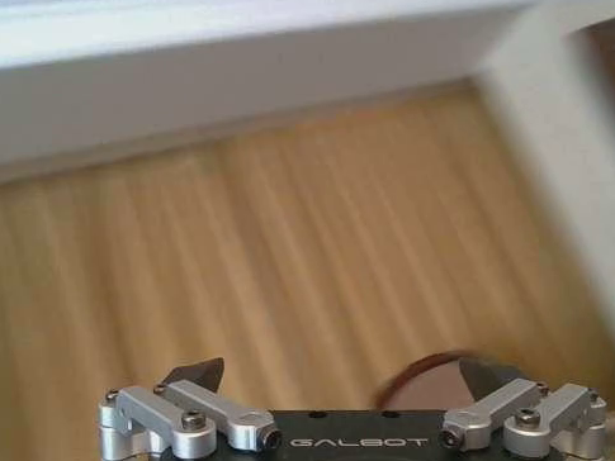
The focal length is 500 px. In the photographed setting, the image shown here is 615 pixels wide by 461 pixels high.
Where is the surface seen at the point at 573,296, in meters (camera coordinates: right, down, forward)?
(0.953, 0.239, 1.750)

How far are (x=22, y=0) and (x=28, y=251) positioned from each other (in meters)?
0.664

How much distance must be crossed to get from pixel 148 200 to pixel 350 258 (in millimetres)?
672

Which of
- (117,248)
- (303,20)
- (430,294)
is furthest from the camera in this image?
(430,294)

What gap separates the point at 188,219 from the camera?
5.159ft

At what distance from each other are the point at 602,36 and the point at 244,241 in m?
1.236

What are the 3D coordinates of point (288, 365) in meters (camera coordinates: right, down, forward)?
(-0.056, 0.401, 1.464)

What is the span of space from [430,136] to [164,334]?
1205 mm

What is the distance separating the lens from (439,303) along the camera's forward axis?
5.524ft

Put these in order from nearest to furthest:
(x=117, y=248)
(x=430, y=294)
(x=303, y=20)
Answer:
1. (x=303, y=20)
2. (x=117, y=248)
3. (x=430, y=294)

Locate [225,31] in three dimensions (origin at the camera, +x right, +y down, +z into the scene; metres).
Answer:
(-0.197, -0.477, 1.215)

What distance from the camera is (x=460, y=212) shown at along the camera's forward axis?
1.827 meters

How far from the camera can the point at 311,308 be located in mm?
1549

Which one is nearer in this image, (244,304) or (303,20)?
(303,20)

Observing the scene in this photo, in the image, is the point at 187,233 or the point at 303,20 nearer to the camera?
the point at 303,20

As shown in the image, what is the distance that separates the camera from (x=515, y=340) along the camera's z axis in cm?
169.8

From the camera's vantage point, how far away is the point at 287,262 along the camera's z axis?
1.590m

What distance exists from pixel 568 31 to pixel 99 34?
1.346 metres

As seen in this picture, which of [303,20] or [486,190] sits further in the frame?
[486,190]

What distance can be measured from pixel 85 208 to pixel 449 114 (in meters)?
1.364

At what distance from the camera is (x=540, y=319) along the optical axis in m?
1.742

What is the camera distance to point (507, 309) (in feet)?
5.671

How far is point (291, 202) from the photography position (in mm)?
1678
